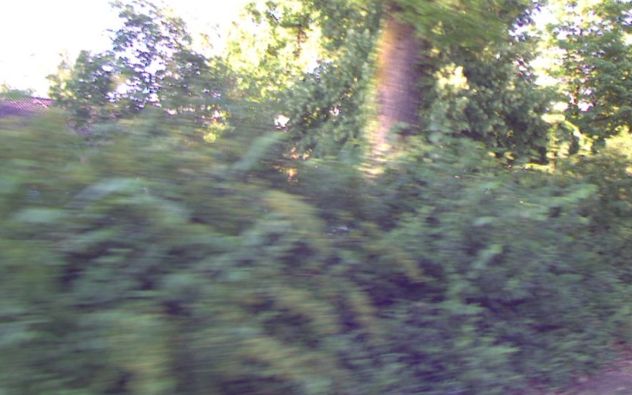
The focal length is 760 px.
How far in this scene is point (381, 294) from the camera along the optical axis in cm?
516

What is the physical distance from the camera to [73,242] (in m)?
3.52

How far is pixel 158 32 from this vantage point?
547cm

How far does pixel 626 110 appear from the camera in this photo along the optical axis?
101ft

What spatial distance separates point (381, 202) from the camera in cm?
674

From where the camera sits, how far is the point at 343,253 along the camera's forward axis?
479 centimetres

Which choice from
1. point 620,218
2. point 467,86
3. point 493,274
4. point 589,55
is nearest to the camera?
point 493,274

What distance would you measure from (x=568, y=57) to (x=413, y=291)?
27.4m

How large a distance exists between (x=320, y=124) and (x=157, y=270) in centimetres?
182

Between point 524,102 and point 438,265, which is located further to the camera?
point 524,102

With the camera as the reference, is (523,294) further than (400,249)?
Yes

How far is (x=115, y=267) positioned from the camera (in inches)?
159

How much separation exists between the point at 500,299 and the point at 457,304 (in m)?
0.32

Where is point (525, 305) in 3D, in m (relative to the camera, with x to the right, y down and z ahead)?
(1.56, 0.78, 5.73)

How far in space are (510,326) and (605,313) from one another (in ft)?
5.03

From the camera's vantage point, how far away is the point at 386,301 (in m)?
5.30

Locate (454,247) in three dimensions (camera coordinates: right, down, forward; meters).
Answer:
(0.95, 0.34, 5.24)

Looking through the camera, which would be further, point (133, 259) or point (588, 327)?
point (588, 327)

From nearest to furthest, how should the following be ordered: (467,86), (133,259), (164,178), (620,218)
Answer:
1. (133,259)
2. (164,178)
3. (620,218)
4. (467,86)

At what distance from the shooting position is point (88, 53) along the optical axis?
84.8ft

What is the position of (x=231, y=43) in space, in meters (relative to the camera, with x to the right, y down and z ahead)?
(-0.61, -1.06, 5.40)

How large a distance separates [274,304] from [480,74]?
19156 mm

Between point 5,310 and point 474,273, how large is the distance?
316cm
